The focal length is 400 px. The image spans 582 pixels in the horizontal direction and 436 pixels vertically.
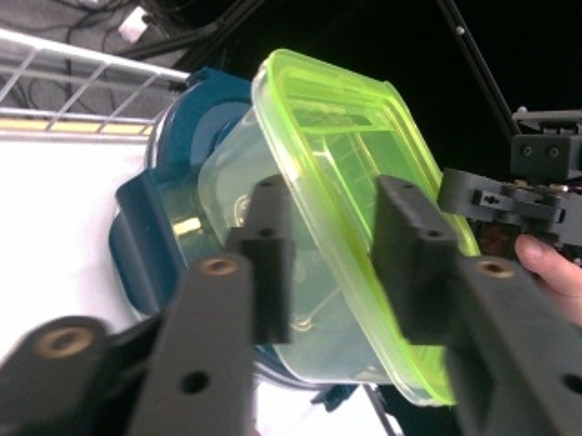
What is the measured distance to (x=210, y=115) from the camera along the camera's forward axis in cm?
16.7

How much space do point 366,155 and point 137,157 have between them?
0.413ft

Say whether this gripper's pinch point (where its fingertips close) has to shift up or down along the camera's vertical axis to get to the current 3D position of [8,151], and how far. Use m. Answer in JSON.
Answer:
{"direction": "up", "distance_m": 0.023}

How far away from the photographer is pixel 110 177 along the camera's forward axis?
201 mm

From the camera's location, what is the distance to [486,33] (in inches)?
44.92

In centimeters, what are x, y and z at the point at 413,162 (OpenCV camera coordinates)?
(7.3, -3.3, 23.1)

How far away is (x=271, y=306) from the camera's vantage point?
0.286 ft

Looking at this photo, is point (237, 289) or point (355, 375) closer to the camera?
point (237, 289)

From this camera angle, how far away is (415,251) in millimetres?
81

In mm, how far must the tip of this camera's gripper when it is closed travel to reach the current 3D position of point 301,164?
13

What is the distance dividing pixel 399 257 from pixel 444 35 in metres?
1.28

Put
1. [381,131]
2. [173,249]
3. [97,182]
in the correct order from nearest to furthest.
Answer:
[173,249]
[97,182]
[381,131]

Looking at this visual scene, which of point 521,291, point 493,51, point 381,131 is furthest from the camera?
point 493,51

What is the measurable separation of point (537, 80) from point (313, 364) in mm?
1315

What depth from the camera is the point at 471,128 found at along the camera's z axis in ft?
3.95

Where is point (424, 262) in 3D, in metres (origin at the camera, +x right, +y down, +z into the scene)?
(0.028, 0.009, 0.080)

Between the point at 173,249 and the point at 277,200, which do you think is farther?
the point at 173,249

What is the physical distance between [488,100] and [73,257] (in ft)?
4.14

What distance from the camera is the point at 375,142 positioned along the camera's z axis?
22.1 centimetres

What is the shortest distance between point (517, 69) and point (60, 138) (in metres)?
1.30

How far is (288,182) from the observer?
105 millimetres

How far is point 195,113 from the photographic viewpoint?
6.27 inches

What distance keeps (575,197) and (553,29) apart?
1.12m

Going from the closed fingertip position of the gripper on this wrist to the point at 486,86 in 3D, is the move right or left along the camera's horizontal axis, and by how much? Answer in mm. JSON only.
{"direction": "right", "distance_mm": 577}

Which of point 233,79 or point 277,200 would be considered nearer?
point 277,200

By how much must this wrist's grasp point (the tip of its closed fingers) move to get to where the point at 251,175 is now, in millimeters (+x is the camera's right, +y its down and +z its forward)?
(-21, -9, 15)

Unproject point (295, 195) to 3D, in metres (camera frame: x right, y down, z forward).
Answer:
(0.001, -0.006, 0.103)
